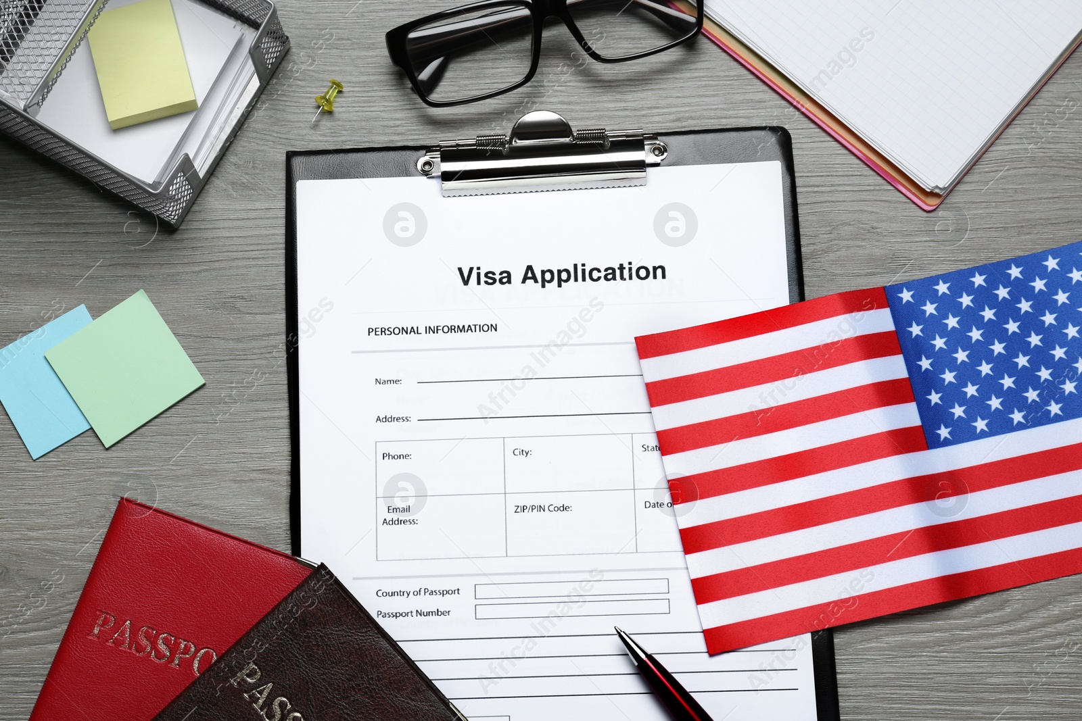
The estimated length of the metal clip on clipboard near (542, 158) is 106 mm.
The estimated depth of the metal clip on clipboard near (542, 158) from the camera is 349 mm.
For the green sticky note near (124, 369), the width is 50 mm.
